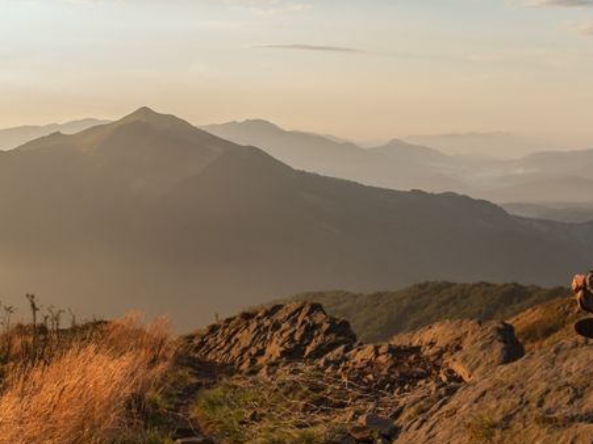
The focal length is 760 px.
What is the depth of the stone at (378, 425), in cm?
743.6
